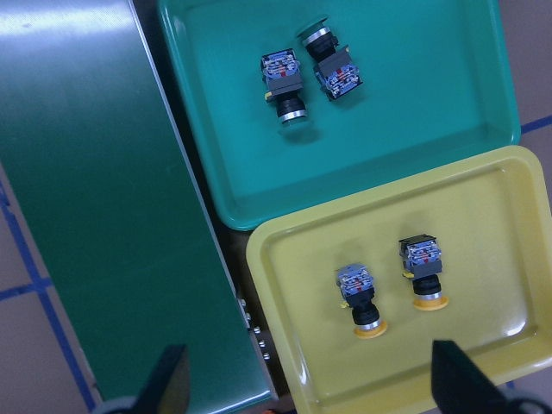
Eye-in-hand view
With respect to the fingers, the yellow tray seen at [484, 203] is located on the right.
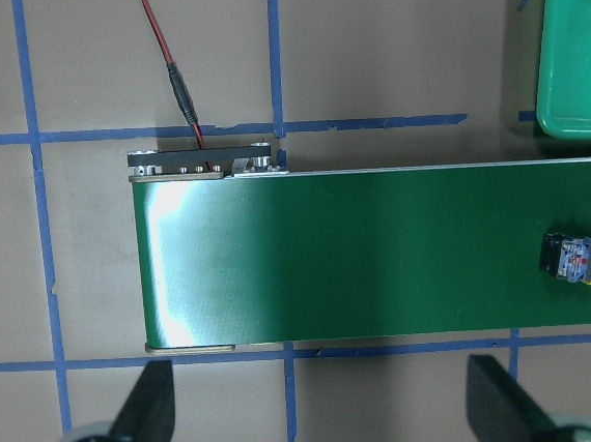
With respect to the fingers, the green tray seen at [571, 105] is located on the right.
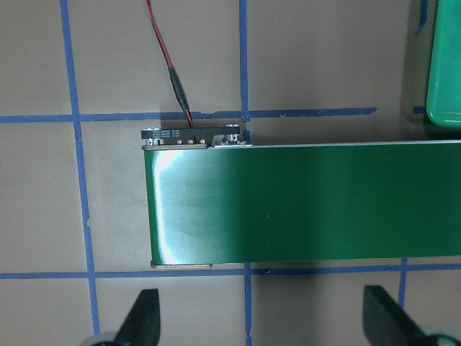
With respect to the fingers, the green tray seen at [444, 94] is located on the right.
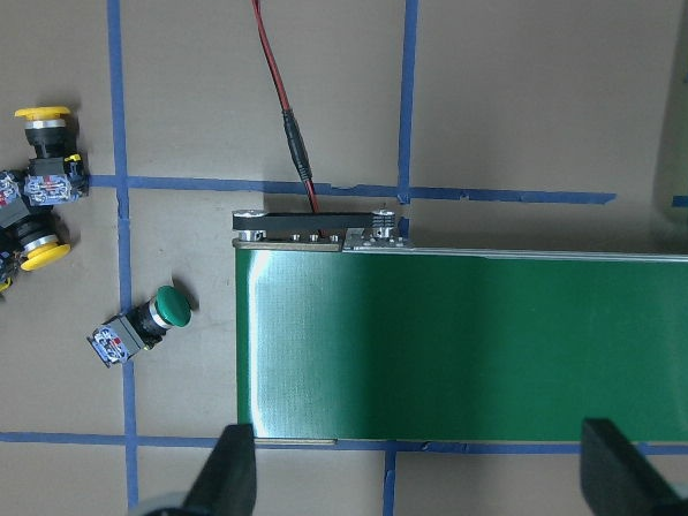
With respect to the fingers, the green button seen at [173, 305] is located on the left.
